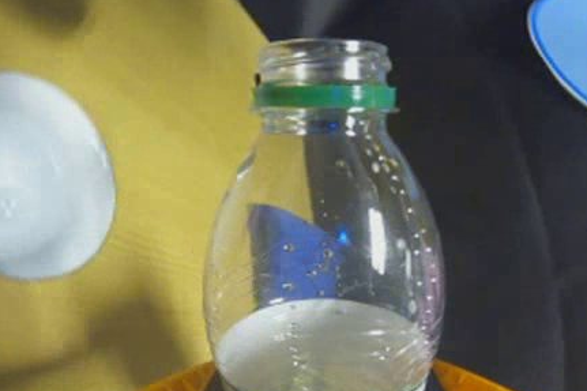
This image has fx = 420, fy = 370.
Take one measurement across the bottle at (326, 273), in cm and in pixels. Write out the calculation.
Physical size ≈ 6.1 cm
Edges: (206, 273), (441, 273)
Size in the image = 441 − 206 = 235 px
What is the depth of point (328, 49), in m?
0.089
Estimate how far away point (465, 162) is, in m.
0.480
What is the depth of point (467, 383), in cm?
12.3
